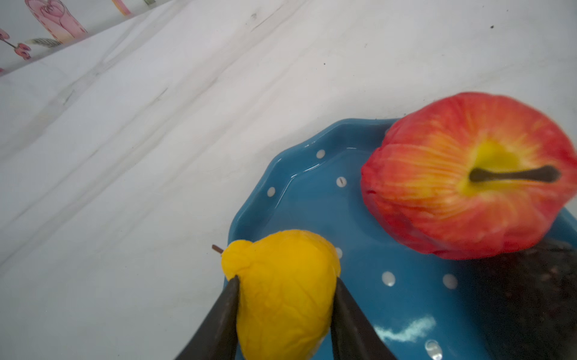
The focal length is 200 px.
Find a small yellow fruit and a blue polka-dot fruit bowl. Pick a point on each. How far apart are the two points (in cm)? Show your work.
Small yellow fruit: pixel (287, 268), depth ≈ 7.8 cm
Blue polka-dot fruit bowl: pixel (411, 290), depth ≈ 11.8 cm
Difference in the image plane ≈ 7.8 cm
Depth difference = 11.8 - 7.8 = 4.0 cm
Distance = sqrt(difference in the image plane^2 + depth difference^2) = sqrt(7.8^2 + 4.0^2) = 8.8 cm
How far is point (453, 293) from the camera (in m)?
0.113
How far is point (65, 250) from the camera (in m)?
0.182
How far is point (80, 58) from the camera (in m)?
0.253
